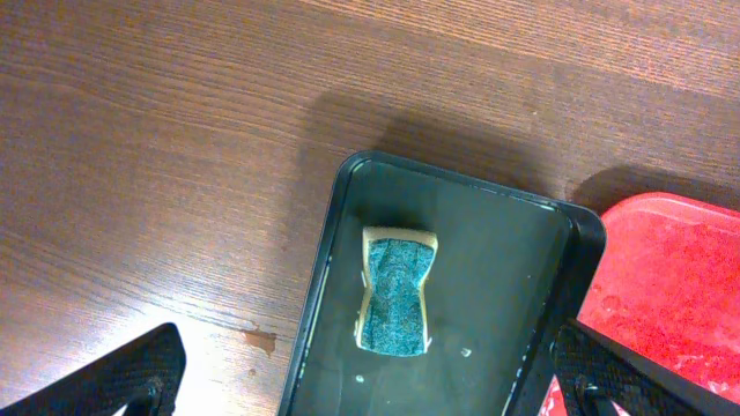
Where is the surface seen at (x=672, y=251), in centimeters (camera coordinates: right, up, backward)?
(23.1, -3.3, -28.7)

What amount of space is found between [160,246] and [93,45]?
6.50 inches

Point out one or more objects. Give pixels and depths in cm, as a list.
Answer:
- red tray (682, 277): 29.0 cm
- wet black tray (509, 266): 29.4 cm
- sponge (396, 290): 27.5 cm

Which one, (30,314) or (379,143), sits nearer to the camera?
(379,143)

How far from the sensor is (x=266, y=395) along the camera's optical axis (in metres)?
0.329

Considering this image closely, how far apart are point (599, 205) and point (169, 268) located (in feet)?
1.152

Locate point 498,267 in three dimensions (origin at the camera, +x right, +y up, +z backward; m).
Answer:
(0.099, -0.046, -0.295)

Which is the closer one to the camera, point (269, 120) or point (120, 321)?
point (269, 120)

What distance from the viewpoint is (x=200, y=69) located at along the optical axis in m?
0.287

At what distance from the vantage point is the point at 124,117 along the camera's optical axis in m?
0.296

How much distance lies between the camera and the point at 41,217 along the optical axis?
1.030ft

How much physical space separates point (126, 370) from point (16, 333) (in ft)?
1.258

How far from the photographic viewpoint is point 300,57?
11.07 inches

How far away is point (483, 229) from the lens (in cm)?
29.0

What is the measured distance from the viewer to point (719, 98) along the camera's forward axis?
27.0 cm

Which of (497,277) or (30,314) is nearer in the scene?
(497,277)

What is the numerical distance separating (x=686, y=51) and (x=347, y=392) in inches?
14.57

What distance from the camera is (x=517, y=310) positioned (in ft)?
0.984
